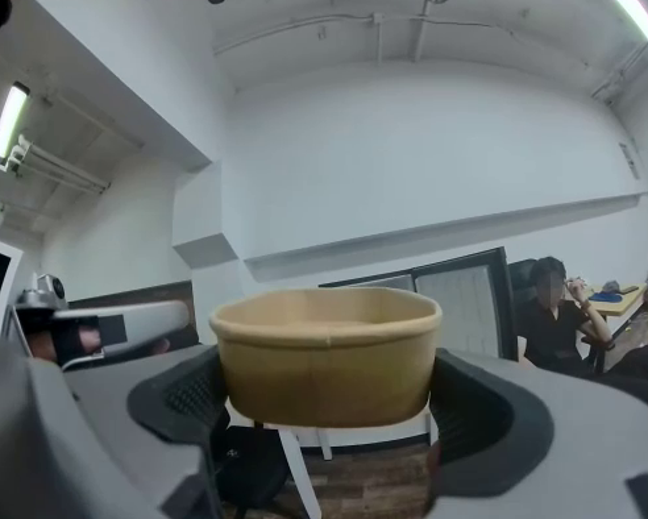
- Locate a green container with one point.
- This photo doesn't show any green container.
- Locate the container and estimate the distance from the camera (mm).
- (325, 355), 55 mm
- Quick sanity check: the spot at (470, 137) more than 2700 mm out from the camera?
- No.
